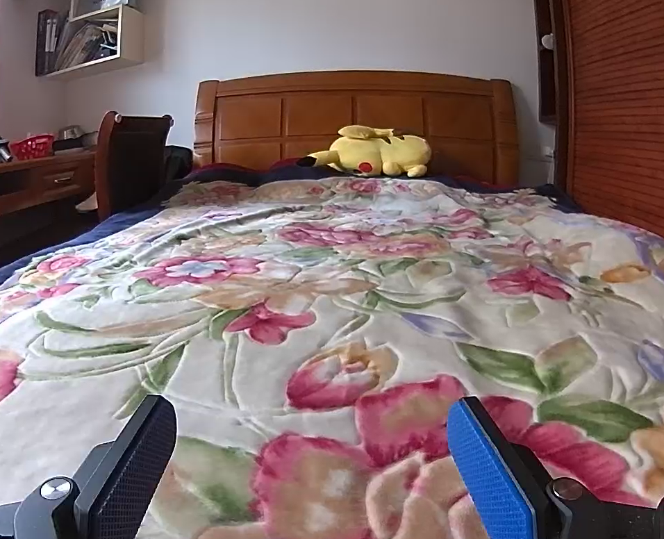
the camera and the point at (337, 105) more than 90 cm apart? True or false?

True

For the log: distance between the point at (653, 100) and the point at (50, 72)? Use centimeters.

243 cm

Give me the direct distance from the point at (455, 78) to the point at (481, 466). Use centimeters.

183 cm

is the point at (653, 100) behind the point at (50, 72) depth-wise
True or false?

False

